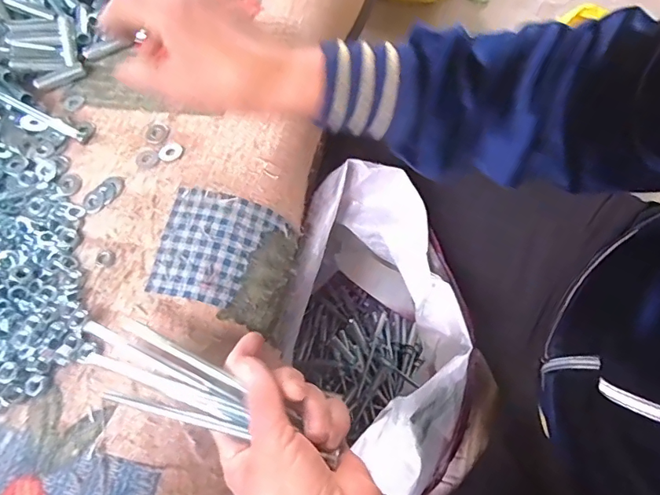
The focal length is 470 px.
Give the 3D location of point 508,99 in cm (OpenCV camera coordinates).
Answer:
(11.2, -9.3, 29.8)

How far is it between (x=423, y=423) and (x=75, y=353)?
0.27 metres

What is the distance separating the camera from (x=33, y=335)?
317 mm

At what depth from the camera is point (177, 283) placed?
332 millimetres

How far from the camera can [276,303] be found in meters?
0.36

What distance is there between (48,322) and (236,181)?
6.45 inches

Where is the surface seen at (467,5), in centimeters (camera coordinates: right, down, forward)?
(34.1, -60.0, 117.7)

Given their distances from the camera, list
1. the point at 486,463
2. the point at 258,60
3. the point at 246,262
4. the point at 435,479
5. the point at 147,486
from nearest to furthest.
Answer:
1. the point at 147,486
2. the point at 258,60
3. the point at 246,262
4. the point at 486,463
5. the point at 435,479

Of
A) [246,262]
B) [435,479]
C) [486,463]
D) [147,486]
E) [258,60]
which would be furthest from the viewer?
[435,479]

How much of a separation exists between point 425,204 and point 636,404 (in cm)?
26.7

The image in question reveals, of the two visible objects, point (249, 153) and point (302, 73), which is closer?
point (302, 73)

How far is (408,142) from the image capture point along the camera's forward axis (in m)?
0.33

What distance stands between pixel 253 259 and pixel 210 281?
3.5cm

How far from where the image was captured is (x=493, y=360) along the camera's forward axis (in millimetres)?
459

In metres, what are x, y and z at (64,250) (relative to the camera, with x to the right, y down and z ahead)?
(-0.196, 0.002, 0.350)

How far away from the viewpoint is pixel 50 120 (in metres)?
0.39

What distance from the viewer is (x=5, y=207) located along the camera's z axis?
14.07 inches

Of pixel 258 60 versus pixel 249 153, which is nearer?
pixel 258 60

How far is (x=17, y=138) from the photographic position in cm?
39.0

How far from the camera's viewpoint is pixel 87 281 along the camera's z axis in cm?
34.2

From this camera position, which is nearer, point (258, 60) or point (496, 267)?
point (258, 60)

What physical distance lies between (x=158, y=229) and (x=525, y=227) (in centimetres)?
31.9

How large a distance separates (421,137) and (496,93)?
0.175 feet
